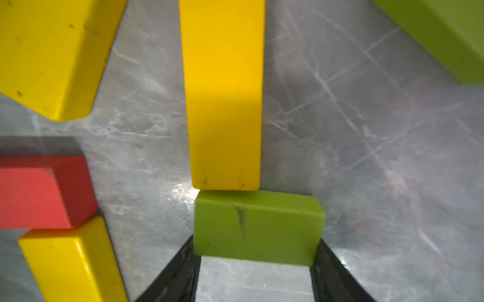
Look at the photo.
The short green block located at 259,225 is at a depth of 7.5 cm.
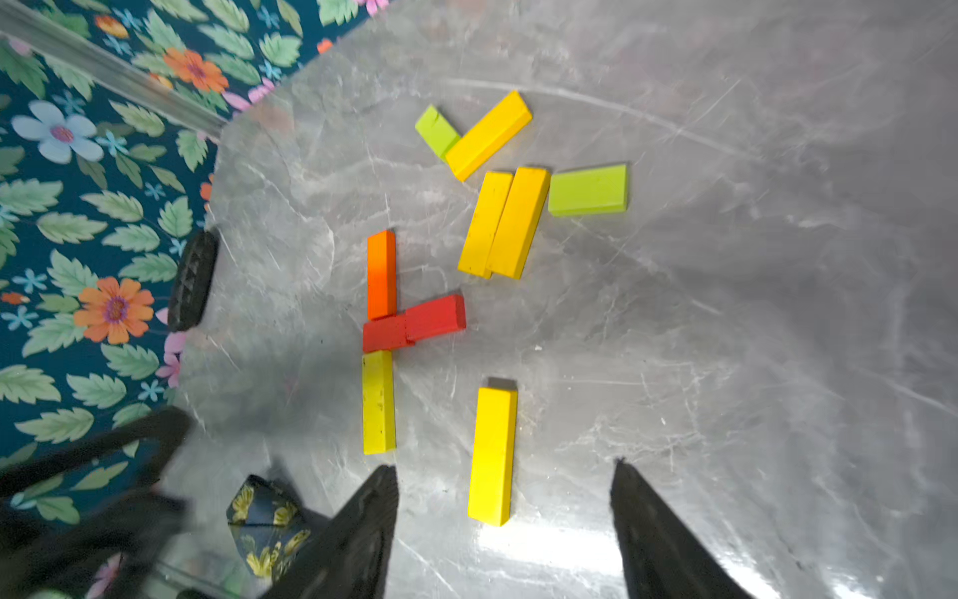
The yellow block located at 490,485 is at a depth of 25.9 cm.
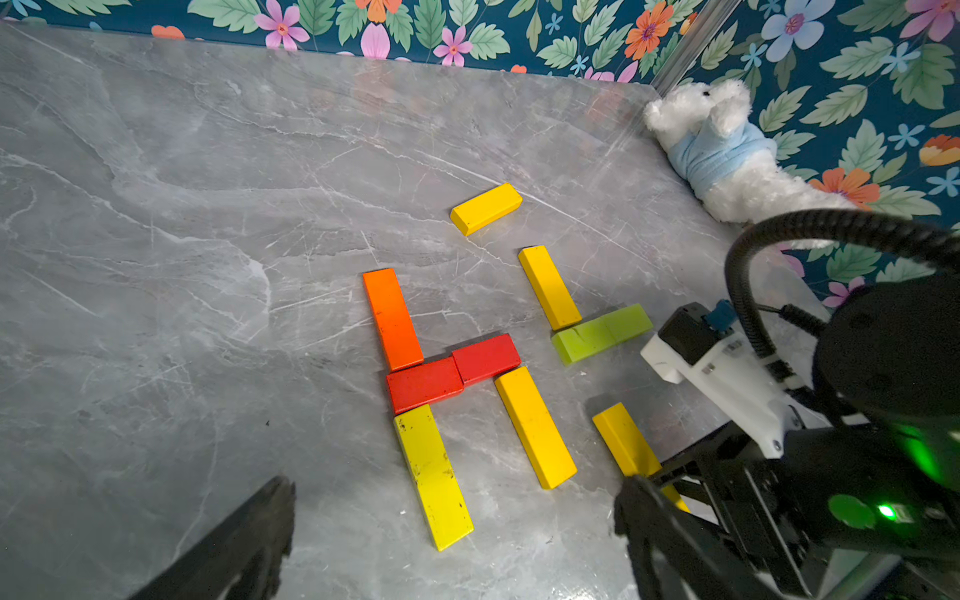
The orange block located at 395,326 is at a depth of 28.8 cm.
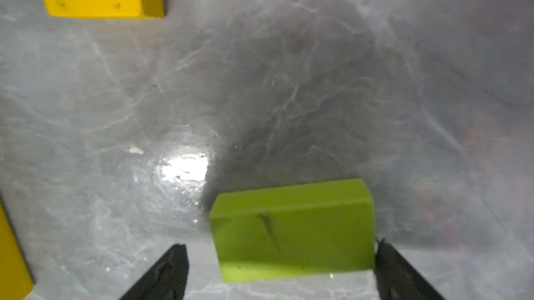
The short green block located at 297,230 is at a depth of 8.8 cm.
